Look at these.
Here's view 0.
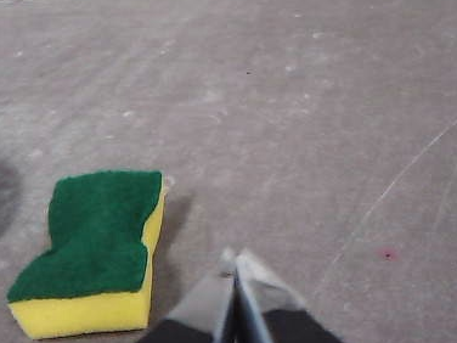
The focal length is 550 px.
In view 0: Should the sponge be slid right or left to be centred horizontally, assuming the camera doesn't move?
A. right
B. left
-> A
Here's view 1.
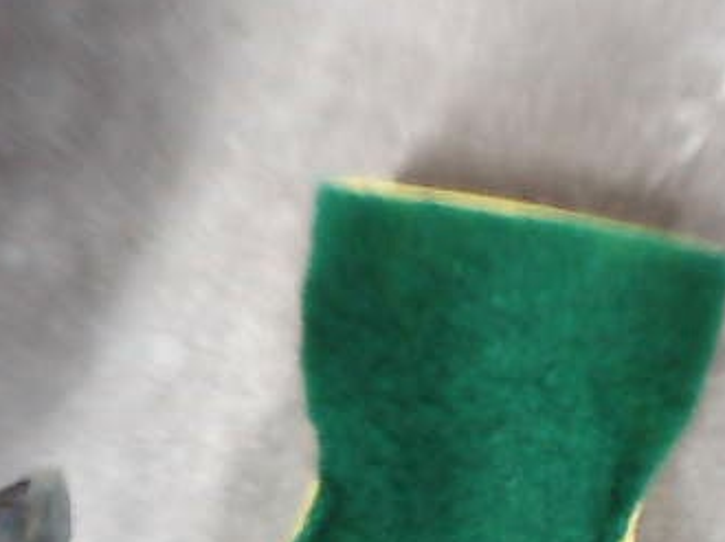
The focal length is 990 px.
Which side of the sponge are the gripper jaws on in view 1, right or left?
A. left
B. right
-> A
